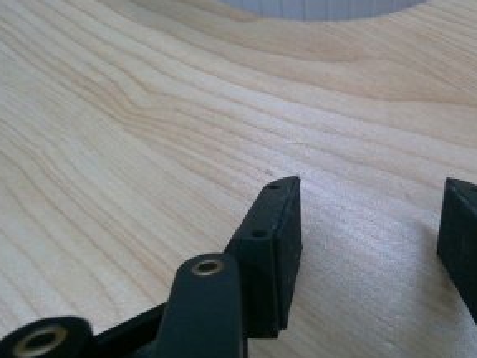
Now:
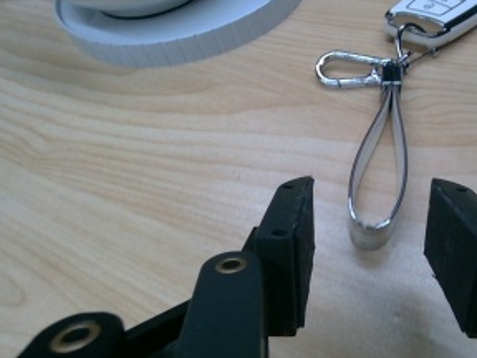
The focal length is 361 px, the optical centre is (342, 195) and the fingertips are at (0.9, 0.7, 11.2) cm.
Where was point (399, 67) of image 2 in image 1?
out of view
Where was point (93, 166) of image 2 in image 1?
[208, 139]
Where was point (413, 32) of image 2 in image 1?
out of view
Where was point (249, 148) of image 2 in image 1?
[419, 154]
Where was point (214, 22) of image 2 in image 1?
out of view
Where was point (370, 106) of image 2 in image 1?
out of view
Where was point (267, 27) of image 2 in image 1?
out of view
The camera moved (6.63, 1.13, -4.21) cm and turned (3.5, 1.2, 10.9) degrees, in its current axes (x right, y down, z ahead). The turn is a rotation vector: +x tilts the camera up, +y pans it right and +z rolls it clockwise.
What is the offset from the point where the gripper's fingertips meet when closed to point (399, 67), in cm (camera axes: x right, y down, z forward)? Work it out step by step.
Same point in image 1: out of view, so can't triangulate
Estimated depth ~ 16.8 cm
Right of the camera = (x - centre x) * depth / focal length = (399 - 342) * 16.8 / 361 = 2.7 cm
Down from the camera = (y - centre y) * depth / focal length = (67 - 195) * 16.8 / 361 = -6.0 cm
Offset = (right, down, depth) - fingertips = (2.7, -6.0, 16.8) - (0.9, 0.7, 11.2) = (1.8, -6.7, 5.6) cm
Between the fingers? no
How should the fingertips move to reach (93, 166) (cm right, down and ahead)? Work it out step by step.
Same point in image 1: (208, 139)
Lens distortion: small
With the camera's turn undone = (208, 139) rotated by (-3.5, -1.2, -10.9) degrees = (194, 188)
Parallax in x = 194 - 93 = 101 px
Pixels from centre = 194 - 342 = -148 px
Depth = (focal length * move right - pixels from centre * move ahead) / parallax = (361 * 6.63 - (-148) * (-4.21)) / 101 = (2393.43 - 623.08) / 101 = 1770.35 / 101 = 17.5 cm
Right of the camera = (x - centre x) * depth / focal length = (93 - 342) * 17.5 / 361 = -12.1 cm
Down from the camera = (y - centre y) * depth / focal length = (166 - 195) * 17.5 / 361 = -1.4 cm
Offset = (right, down, depth) - fingertips = (-12.1, -1.4, 17.5) - (0.9, 0.7, 11.2) = (-13.0, -2.1, 6.3) cm
Between the fingers? no
